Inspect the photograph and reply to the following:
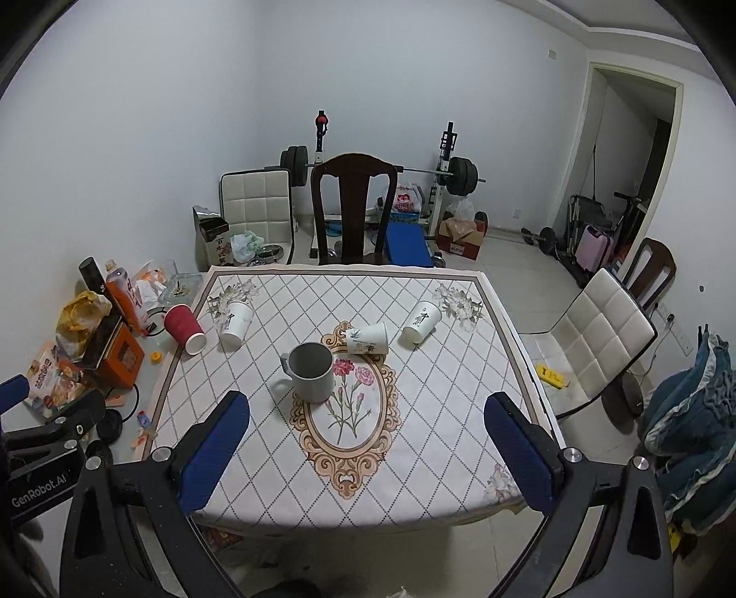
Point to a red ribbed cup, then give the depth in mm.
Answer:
(185, 328), 551 mm

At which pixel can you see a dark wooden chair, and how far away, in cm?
[353,207], 132.5 cm

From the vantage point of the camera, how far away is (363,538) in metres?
0.832

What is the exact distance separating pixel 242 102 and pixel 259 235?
3.176 ft

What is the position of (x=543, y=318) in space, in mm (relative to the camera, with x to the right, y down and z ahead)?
(1321, 49, 1817)

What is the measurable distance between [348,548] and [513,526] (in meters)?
0.696

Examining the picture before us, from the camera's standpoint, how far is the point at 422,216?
93.24 inches

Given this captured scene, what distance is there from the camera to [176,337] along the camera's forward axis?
1.804ft

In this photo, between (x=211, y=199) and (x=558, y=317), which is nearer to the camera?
(x=211, y=199)

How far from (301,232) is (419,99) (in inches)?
61.73

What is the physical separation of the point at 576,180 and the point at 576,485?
11.199ft

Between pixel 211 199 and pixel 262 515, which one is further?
pixel 211 199

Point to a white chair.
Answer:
(598, 336)

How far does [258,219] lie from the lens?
1.415 metres

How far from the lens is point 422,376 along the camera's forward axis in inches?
23.36

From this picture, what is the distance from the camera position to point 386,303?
753mm

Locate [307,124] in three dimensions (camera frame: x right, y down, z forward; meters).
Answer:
(-0.466, -1.489, 1.857)

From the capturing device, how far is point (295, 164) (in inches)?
70.14

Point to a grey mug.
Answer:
[312, 372]

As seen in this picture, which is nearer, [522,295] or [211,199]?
[211,199]

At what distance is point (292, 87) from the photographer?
1.614m
